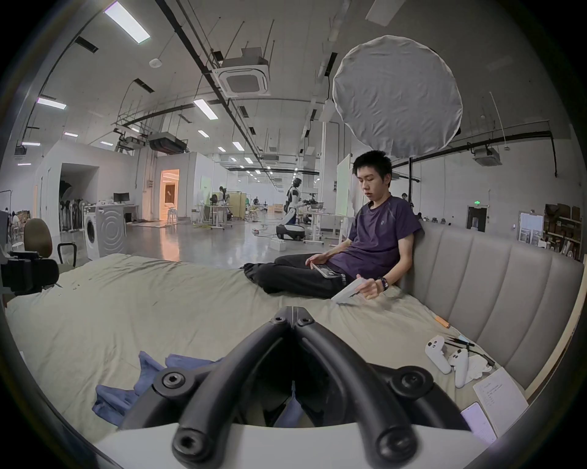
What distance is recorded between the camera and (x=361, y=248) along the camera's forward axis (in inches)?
32.73

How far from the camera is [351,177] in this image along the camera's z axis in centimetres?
372.3

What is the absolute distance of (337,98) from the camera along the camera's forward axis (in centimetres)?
90.2

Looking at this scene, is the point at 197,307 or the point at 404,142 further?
the point at 404,142

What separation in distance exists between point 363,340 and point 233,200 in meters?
6.37

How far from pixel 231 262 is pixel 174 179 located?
5563 mm

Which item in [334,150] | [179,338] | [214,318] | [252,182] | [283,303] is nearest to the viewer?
[179,338]

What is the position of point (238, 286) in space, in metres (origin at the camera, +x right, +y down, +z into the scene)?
(-0.257, 0.238, 0.755)

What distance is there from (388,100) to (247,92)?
3330mm

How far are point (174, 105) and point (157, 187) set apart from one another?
3.46 metres

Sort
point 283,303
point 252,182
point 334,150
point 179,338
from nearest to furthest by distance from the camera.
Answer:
point 179,338 → point 283,303 → point 334,150 → point 252,182

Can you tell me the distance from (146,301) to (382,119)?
5.132 feet

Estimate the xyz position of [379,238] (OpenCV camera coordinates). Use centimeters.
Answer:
(41.5, 1.8, 77.0)

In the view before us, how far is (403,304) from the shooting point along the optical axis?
611 millimetres

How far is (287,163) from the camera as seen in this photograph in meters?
6.33

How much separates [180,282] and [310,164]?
20.573ft

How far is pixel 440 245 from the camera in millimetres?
545

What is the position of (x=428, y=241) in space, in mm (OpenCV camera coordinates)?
(596, 29, 618)

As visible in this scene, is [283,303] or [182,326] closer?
[182,326]

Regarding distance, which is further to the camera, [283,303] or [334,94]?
[334,94]

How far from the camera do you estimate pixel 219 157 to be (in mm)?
6151

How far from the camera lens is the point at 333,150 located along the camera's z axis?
16.532 ft

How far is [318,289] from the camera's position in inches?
28.24
